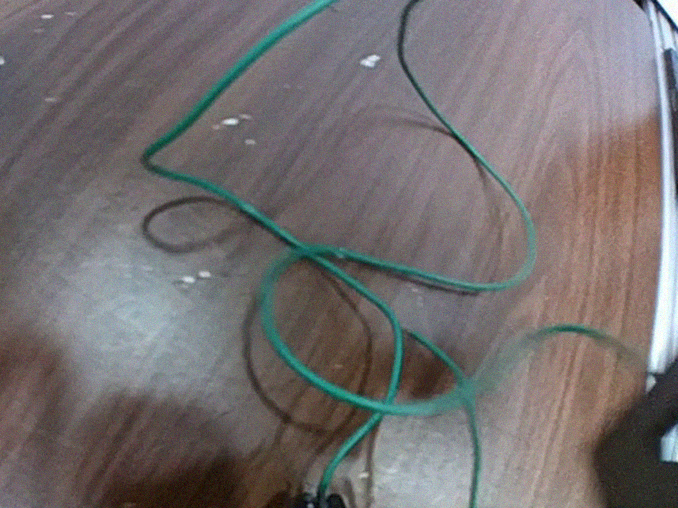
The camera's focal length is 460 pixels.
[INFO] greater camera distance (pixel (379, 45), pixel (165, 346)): pixel (379, 45)
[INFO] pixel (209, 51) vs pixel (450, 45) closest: pixel (209, 51)
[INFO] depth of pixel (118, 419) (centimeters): 9
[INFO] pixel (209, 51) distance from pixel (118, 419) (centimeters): 11
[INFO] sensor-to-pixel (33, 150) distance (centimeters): 10
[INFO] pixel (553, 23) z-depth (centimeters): 24
